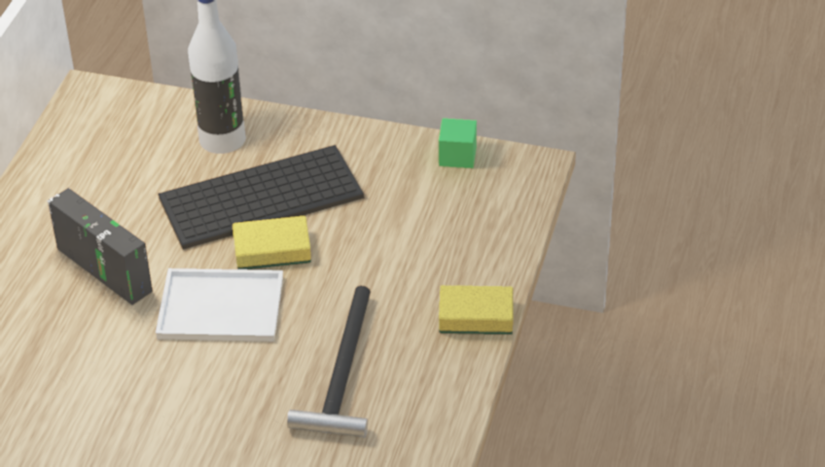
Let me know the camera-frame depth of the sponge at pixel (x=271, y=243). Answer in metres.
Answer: ~2.93 metres
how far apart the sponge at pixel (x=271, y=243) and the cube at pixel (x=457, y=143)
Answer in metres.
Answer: ~0.35 metres
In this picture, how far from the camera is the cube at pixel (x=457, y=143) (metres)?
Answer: ~3.07 metres
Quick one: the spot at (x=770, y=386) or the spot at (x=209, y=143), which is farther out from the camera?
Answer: the spot at (x=770, y=386)
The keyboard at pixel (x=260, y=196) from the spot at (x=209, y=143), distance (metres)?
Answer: ~0.16 metres
